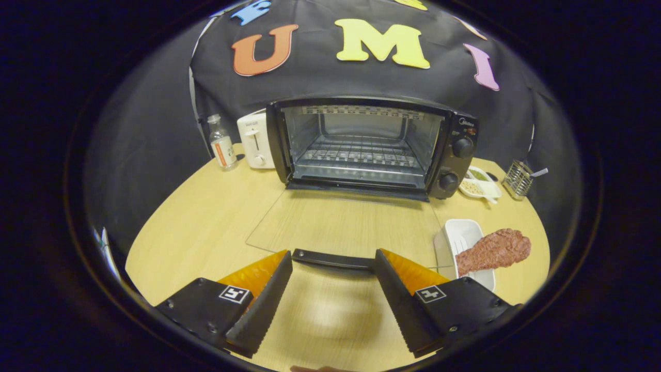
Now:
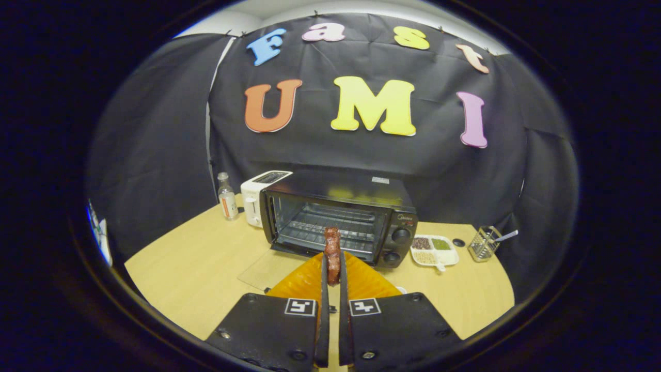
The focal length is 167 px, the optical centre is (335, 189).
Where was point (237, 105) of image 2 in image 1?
[223, 58]
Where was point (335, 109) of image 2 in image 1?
[339, 43]
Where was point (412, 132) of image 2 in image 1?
[426, 65]
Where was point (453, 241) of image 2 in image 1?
[487, 174]
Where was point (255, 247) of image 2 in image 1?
[265, 193]
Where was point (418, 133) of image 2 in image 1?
[432, 67]
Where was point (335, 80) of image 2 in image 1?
[336, 22]
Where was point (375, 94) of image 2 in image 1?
[381, 33]
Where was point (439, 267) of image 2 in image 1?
[488, 198]
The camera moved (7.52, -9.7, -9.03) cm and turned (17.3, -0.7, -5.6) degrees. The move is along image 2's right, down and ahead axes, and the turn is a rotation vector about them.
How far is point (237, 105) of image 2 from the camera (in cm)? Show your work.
In image 1: (223, 58)
Lens distortion: too large to triangulate
Estimated depth ≈ 64.8 cm
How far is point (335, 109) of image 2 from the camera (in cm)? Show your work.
In image 1: (339, 43)
Lens distortion: too large to triangulate
Estimated depth ≈ 61.4 cm
